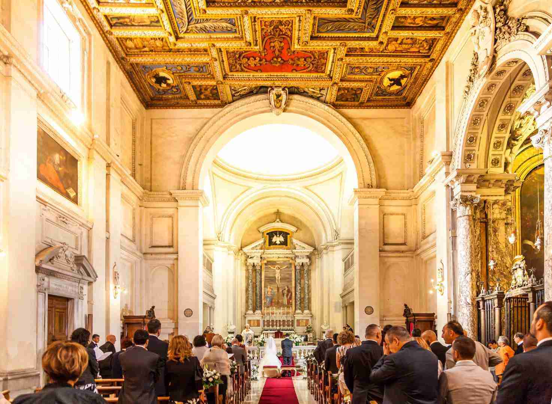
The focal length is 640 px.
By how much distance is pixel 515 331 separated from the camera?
12.9 meters

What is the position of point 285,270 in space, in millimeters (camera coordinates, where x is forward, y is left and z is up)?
(39438, -608, -4210)

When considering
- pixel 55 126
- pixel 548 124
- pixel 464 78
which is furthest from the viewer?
pixel 464 78

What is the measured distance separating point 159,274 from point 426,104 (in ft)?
33.9

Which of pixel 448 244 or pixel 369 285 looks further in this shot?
pixel 369 285

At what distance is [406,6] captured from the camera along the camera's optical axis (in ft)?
50.6

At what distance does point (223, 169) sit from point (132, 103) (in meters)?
11.5

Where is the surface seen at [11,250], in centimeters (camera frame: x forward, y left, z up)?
(1045, 430, -79)

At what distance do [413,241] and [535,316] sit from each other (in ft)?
57.6

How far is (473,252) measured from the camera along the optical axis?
15555mm

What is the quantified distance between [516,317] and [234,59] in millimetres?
10834

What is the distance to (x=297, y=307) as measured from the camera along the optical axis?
38406mm

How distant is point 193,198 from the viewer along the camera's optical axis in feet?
71.3

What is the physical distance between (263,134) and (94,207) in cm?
1669

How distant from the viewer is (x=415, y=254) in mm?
21531

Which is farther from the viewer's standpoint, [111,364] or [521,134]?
[521,134]

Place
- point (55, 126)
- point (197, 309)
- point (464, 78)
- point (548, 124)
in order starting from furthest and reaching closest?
1. point (197, 309)
2. point (464, 78)
3. point (55, 126)
4. point (548, 124)

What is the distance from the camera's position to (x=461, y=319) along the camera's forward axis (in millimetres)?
15250

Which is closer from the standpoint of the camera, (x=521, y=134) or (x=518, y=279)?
(x=518, y=279)

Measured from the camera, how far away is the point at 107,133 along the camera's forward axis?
55.1 ft

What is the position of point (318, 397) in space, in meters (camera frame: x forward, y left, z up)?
(15.44, -1.02, -4.69)

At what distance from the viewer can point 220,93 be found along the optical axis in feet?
69.7

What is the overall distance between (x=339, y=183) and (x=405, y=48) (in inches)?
565
